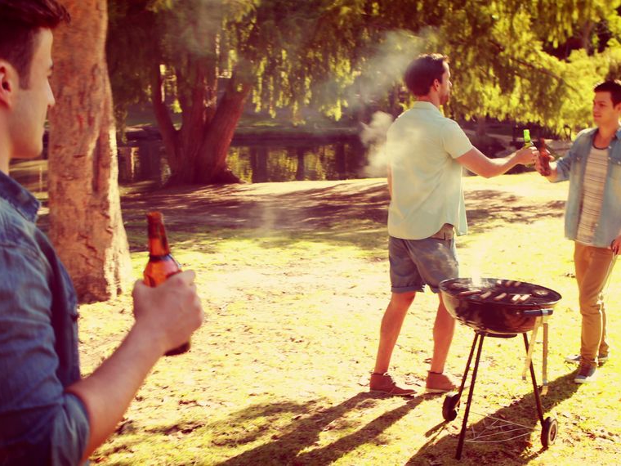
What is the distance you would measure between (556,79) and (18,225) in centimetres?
1783

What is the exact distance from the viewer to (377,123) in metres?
38.9

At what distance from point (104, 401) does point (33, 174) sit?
97.1 feet

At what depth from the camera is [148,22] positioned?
16.3 metres

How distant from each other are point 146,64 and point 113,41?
89 cm

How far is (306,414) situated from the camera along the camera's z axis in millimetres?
5508

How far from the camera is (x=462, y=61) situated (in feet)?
55.7

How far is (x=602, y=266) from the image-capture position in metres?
5.99

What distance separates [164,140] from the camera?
849 inches

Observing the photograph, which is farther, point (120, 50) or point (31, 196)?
point (120, 50)

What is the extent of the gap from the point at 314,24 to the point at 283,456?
1308 centimetres

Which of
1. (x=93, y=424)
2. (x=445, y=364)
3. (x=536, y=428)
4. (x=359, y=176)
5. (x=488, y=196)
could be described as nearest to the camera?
(x=93, y=424)

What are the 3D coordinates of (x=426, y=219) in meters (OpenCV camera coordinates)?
(0.83, -0.10, 5.31)

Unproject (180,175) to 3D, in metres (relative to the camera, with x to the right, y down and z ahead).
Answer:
(-3.85, -1.70, 21.38)

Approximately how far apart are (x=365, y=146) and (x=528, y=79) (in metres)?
18.2

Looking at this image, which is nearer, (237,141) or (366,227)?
(366,227)

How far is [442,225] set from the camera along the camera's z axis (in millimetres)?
5313

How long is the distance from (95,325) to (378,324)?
10.0 feet

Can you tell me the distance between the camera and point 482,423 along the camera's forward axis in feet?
17.6

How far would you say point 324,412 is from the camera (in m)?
5.55

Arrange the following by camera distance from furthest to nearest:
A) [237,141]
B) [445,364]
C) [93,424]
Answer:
[237,141]
[445,364]
[93,424]

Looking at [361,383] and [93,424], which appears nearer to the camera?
[93,424]

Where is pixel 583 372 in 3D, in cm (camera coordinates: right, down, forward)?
(226, 115, 620)
